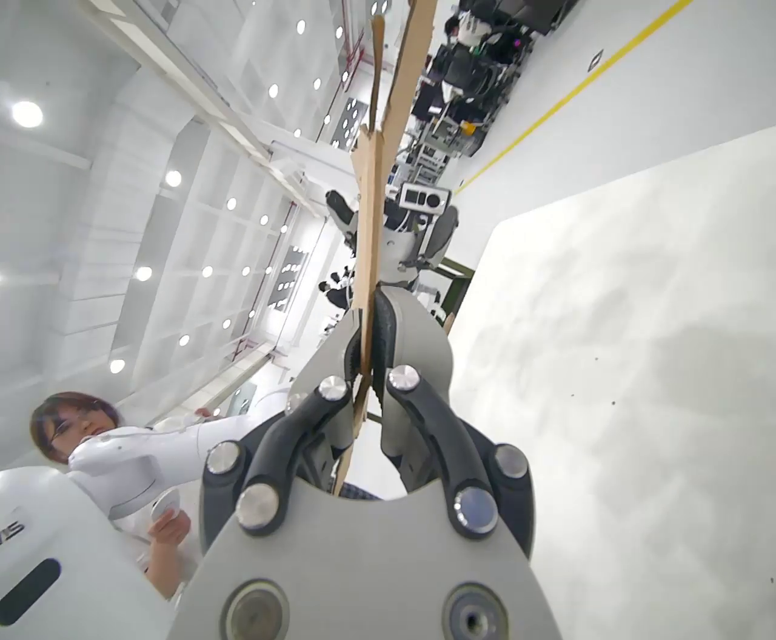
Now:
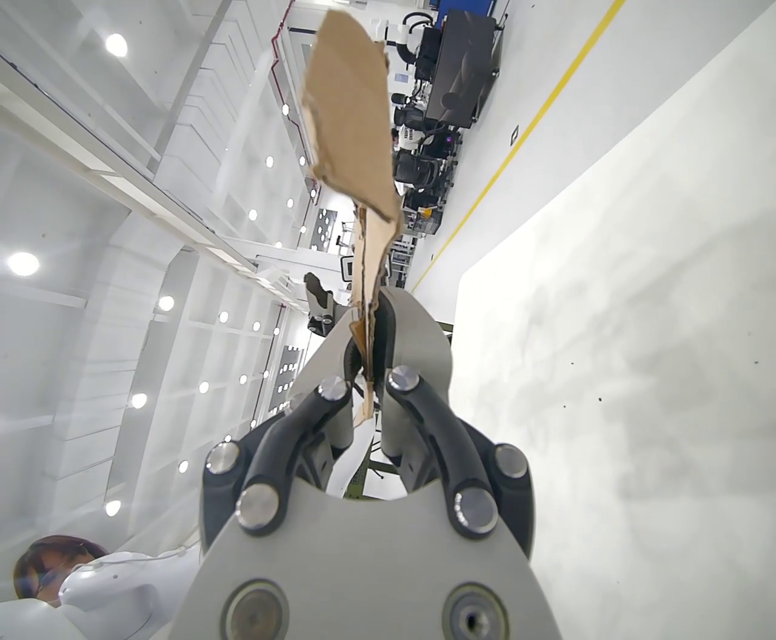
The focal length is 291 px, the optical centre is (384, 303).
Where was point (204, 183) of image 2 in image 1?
[222, 43]
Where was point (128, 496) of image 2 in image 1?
[131, 357]
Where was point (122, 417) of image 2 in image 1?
[127, 287]
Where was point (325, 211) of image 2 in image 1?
[354, 101]
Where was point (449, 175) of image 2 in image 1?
[506, 88]
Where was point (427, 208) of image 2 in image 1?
[471, 123]
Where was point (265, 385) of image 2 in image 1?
[267, 281]
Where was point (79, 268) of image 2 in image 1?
[85, 125]
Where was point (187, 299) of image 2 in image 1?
[194, 178]
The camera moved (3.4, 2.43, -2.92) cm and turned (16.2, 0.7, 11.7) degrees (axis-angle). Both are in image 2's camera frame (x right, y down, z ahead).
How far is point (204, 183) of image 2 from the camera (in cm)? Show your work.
Same point in image 1: (222, 43)
Lens distortion: too large to triangulate
Estimated depth ≈ 397.3 cm
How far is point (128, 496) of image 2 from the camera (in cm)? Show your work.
Same point in image 1: (131, 357)
Lens distortion: too large to triangulate
Estimated depth ≈ 349.6 cm
